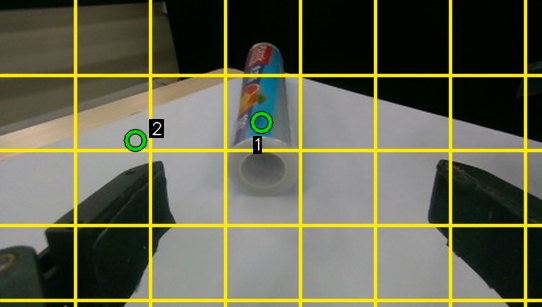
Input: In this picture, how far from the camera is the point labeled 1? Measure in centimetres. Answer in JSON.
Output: {"value_cm": 22.4}
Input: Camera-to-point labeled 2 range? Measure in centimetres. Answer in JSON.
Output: {"value_cm": 29.1}
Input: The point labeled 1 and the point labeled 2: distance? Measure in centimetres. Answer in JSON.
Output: {"value_cm": 15.1}
